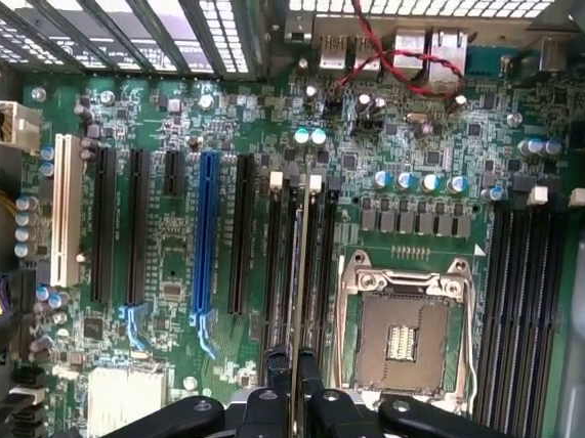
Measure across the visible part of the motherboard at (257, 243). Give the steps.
Real size ≈ 31.8 cm
Edges: (18, 242), (576, 245)
Apparent size = √((576 - 18)² + (245 - 242)²) = 558 px
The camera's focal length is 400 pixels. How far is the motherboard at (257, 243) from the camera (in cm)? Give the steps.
Depth = focal length · real size / apparent size = 400 · 31.8 / 558 = 22.8 cm
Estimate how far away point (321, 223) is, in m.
0.23
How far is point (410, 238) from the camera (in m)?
0.23
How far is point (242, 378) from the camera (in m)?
0.24
